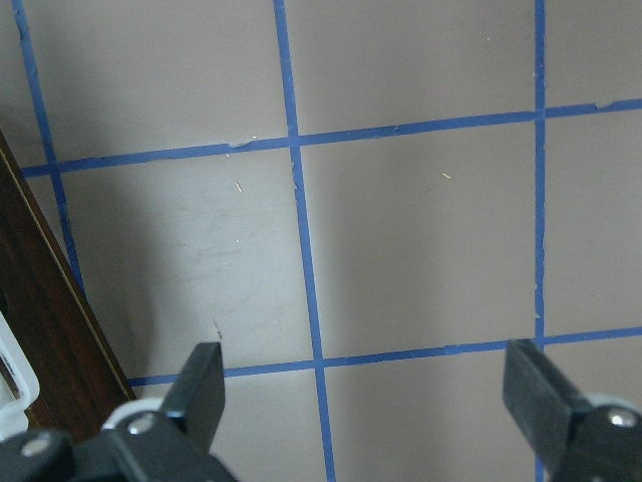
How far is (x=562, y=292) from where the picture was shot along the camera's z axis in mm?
491

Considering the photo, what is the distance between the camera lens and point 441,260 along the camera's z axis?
482mm

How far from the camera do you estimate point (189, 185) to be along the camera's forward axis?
462mm

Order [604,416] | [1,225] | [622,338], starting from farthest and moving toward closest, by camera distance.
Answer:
[622,338], [1,225], [604,416]

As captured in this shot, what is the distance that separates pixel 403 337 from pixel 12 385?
0.35m

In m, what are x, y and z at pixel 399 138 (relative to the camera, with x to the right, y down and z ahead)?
(0.068, -0.098, 0.453)

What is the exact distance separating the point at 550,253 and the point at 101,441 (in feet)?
1.55

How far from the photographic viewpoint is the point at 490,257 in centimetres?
48.2

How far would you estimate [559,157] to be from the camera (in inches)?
18.06

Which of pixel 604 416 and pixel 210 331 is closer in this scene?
pixel 604 416

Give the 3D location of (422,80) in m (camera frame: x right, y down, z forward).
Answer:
(0.088, -0.149, 0.441)

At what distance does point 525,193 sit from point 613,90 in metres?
0.12

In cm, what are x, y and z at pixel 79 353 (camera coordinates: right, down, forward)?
(-23.7, 10.9, 44.6)

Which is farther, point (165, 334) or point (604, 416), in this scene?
point (165, 334)

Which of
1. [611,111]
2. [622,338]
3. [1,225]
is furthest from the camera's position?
[622,338]

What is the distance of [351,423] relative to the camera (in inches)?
20.68

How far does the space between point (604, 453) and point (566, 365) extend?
0.48 metres

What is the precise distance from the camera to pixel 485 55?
436mm

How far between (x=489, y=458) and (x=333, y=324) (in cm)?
24.4

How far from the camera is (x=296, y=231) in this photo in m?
0.47

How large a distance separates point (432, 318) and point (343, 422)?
15.5cm

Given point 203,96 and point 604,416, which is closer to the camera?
point 604,416

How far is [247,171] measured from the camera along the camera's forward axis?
1.506 ft
